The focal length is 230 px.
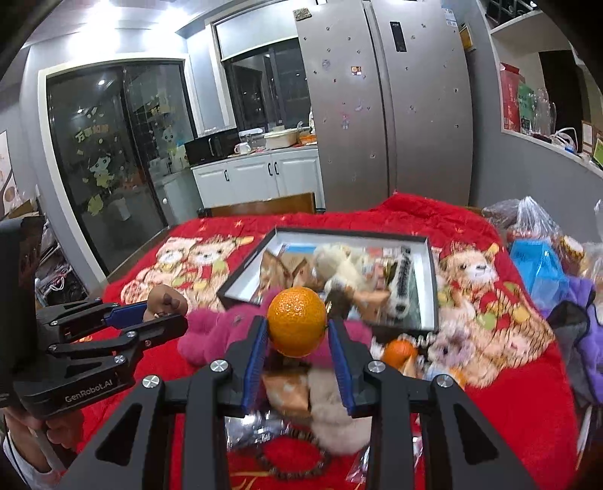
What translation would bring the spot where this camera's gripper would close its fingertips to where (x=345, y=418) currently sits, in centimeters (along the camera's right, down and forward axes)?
(3.9, 9.4, 2.7)

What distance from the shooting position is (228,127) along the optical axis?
6.524 ft

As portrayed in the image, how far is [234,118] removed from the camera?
2.01 meters

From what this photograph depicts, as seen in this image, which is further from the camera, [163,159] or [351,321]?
[163,159]

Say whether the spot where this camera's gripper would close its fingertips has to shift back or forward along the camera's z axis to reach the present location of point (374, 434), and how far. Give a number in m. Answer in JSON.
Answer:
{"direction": "back", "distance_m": 0.078}

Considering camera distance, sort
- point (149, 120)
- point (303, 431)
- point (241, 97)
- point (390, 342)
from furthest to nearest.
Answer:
point (241, 97) → point (149, 120) → point (390, 342) → point (303, 431)

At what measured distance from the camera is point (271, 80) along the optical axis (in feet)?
5.65

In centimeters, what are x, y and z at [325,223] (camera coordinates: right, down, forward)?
(6.8, -8.7, 54.4)

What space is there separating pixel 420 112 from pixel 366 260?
3.599 ft

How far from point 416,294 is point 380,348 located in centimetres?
11.9

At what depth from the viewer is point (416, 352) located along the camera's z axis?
20.9cm

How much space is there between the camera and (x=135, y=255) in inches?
24.93

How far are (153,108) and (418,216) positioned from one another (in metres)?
2.34

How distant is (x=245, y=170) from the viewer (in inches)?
72.66

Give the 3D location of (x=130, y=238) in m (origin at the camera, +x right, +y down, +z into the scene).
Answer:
(-1.464, -0.195, 1.660)

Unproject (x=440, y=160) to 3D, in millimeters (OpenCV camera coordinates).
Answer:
(778, -539, 991)

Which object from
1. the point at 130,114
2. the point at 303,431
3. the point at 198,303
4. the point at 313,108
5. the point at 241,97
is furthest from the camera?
the point at 241,97

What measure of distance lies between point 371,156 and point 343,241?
92.7cm

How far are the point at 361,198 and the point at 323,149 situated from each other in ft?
1.18

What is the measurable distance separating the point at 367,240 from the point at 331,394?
30.8 cm

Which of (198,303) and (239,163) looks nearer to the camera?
(198,303)

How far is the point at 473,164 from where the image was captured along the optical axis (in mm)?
980

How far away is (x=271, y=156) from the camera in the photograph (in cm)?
171.3

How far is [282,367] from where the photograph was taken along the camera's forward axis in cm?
21.4

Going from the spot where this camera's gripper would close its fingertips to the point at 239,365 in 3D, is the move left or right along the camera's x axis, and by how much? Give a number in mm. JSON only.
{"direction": "left", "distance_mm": 22}

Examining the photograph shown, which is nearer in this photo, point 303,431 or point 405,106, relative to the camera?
point 303,431

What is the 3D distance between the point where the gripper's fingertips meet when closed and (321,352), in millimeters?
74
